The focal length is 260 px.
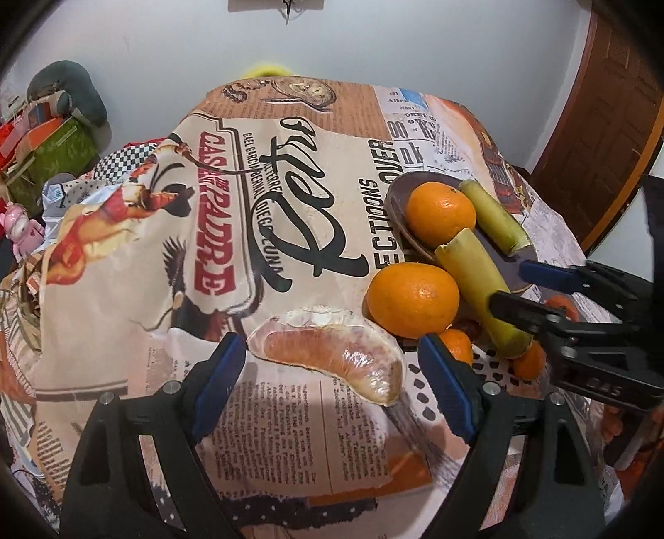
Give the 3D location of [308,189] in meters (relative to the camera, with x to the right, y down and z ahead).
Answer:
(-0.026, -0.083, 0.265)

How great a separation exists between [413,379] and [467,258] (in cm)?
9.0

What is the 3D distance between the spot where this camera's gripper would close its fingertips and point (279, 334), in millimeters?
44

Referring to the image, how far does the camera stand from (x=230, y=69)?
83.3cm

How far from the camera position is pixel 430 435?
5.11 inches

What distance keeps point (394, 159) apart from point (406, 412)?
0.321 metres

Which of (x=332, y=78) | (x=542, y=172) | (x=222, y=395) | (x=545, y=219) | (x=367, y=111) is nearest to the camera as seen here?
(x=222, y=395)

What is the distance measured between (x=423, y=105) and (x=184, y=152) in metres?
0.460

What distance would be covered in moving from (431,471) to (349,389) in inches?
3.21

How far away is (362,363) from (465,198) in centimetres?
16.9

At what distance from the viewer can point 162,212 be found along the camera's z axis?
0.189 metres

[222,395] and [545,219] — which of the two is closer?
[222,395]

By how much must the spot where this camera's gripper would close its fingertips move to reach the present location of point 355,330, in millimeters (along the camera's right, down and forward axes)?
(15, 5, 28)

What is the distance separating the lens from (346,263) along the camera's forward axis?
0.682 feet

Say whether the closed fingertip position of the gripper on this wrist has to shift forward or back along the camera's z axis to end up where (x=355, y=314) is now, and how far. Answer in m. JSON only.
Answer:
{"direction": "forward", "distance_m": 0.034}

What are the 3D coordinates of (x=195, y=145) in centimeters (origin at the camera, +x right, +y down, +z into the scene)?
(-17.2, -15.2, 26.0)

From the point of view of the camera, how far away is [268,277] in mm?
191

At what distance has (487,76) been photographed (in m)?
0.999

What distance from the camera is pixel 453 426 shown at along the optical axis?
0.220 ft

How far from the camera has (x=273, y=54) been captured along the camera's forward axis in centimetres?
82.6

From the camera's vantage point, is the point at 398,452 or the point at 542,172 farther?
the point at 542,172

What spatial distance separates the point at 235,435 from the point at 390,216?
0.735ft

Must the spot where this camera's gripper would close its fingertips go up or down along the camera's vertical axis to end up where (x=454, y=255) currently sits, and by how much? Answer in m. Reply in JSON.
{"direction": "up", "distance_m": 0.043}

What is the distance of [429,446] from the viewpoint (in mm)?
125

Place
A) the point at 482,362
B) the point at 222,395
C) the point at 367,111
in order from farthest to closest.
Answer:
the point at 367,111 → the point at 482,362 → the point at 222,395

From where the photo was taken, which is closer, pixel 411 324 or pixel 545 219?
pixel 411 324

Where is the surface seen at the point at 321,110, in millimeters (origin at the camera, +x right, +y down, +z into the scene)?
(-19, -271, 383)
